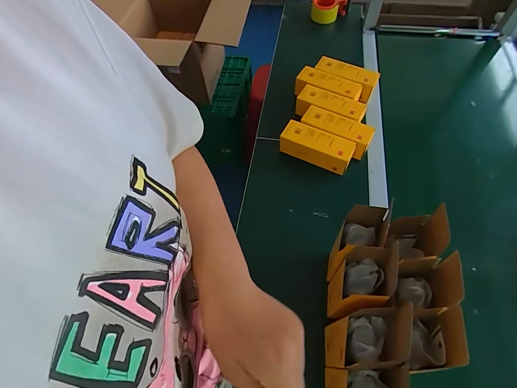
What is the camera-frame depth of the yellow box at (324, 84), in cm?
81.8
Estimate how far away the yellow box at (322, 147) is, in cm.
71.9
